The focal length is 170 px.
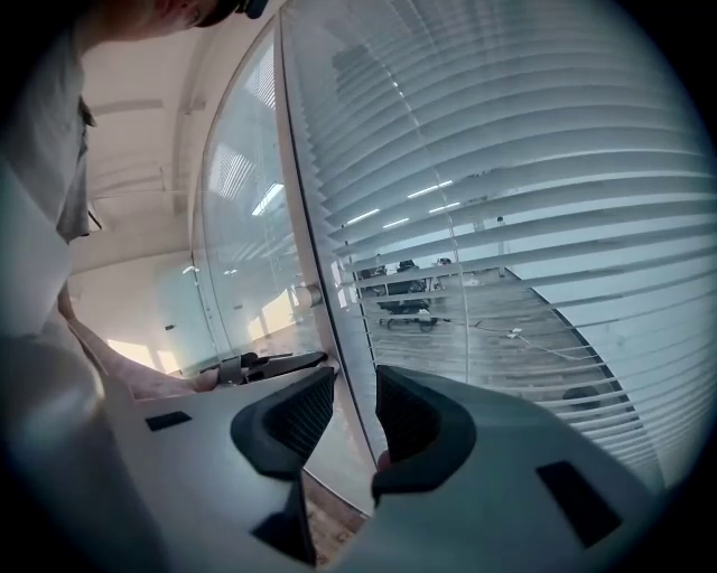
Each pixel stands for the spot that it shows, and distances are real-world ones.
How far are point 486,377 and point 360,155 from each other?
0.297 m

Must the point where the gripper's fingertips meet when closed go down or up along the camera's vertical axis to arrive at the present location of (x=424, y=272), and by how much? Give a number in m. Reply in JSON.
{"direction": "up", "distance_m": 0.065}

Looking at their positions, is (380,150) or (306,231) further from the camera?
(306,231)

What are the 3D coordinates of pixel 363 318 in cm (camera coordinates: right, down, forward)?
(1.1, 4.6, 22.8)

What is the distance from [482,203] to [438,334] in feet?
0.451

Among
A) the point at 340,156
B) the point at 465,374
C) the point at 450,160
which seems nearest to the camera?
the point at 450,160

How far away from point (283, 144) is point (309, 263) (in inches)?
7.98

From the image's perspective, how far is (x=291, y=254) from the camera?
0.963 feet

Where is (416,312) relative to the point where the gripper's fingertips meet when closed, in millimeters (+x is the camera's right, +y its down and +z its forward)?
(75, -21, 76)

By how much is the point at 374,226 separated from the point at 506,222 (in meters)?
0.134

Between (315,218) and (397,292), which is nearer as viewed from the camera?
(397,292)

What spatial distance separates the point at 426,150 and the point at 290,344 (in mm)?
425

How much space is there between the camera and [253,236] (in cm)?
38.6

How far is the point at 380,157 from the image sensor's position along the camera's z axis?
0.546 ft

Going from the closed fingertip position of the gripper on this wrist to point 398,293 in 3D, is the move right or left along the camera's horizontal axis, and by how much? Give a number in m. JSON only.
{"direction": "right", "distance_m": 0.056}

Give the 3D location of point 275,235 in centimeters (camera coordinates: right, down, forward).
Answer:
(-16.4, -10.0, 32.0)

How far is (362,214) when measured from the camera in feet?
0.648

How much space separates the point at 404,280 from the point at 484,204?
109mm

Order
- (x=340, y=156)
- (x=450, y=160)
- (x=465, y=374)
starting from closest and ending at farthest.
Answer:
(x=450, y=160) → (x=465, y=374) → (x=340, y=156)

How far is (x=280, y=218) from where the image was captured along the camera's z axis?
0.297 m

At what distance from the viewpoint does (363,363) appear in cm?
24.4

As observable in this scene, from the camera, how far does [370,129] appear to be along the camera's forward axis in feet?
0.535

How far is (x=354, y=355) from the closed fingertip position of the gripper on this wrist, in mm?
148

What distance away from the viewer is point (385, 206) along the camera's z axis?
17.8cm

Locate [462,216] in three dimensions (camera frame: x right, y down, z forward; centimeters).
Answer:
(9.8, -6.3, 13.5)

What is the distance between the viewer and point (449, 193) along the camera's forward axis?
13.6 cm

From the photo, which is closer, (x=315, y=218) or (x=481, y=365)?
(x=481, y=365)
